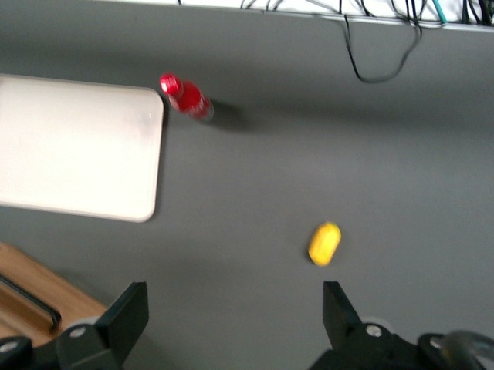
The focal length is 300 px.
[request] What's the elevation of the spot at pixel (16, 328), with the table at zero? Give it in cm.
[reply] 11.7 cm.
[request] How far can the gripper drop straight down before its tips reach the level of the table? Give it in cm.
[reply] 44.3 cm.
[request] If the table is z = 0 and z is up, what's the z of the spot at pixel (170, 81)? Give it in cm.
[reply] 17.5 cm.
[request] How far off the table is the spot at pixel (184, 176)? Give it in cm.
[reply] 0.0 cm.
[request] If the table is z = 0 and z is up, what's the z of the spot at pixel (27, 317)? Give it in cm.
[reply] 9.8 cm.
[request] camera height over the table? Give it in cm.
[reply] 59.5 cm.
